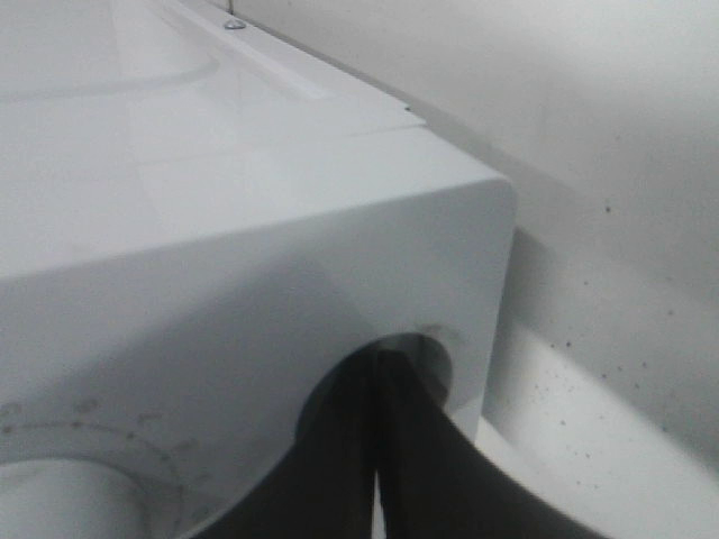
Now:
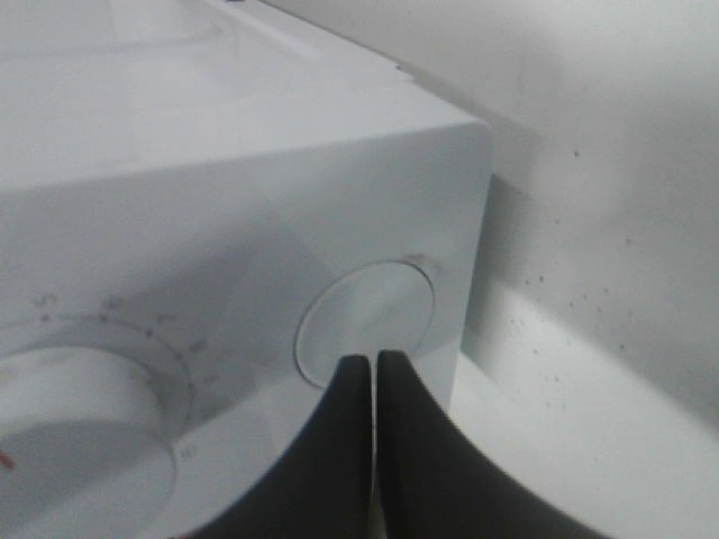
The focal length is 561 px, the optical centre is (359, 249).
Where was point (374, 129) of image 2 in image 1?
[384, 195]
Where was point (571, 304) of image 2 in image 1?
[604, 375]
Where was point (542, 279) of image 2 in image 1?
[569, 344]
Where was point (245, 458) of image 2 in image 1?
out of view
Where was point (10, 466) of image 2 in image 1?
out of view
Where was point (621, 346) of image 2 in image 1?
[665, 427]
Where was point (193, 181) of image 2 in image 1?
[178, 267]
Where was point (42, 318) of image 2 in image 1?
[4, 430]
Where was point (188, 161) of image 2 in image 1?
[172, 244]
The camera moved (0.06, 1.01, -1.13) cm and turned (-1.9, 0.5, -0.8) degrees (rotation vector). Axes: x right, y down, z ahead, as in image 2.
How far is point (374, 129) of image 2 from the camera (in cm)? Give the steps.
In image 1: (384, 195)
Lens distortion: small
With the camera's turn undone = (384, 195) rotated by (1.9, -0.5, 0.8) degrees = (380, 177)
Parallax in y = 177 - 129 = 48 px
Pixels from centre = 177 - 249 = -72 px
Depth = (focal length * move down - pixels from centre * move ahead) / parallax = (561 * 1.01 - (-72) * (-1.13)) / 48 = (566.61 - 81.36) / 48 = 485.25 / 48 = 10.1 cm
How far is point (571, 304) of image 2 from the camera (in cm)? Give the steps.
In image 1: (604, 375)
Lens distortion: small
With the camera's turn undone = (604, 375) rotated by (1.9, -0.5, 0.8) degrees = (595, 358)
Parallax in y = 358 - 304 = 54 px
Pixels from centre = 358 - 249 = 109 px
Depth = (focal length * move down - pixels from centre * move ahead) / parallax = (561 * 1.01 - 109 * (-1.13)) / 54 = (566.61 - (-123.17)) / 54 = 689.78 / 54 = 12.8 cm
